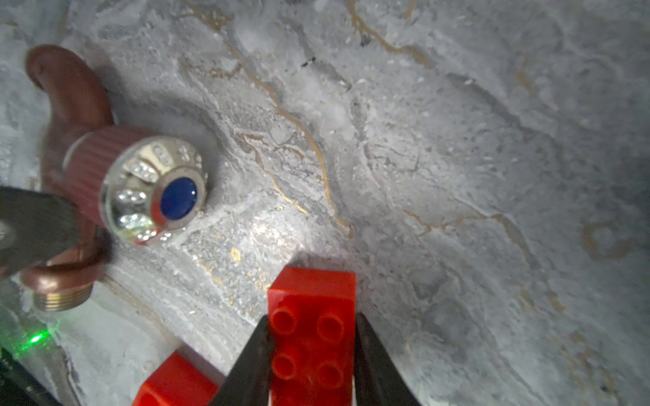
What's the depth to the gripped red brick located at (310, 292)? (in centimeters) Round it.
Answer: From where the picture was taken, the gripped red brick located at (310, 292) is about 8 centimeters away.
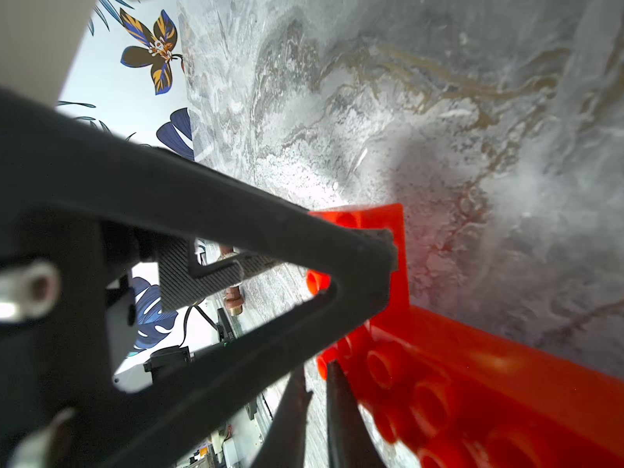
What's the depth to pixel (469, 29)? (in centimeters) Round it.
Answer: From where the picture was taken, pixel (469, 29) is about 7 centimeters away.
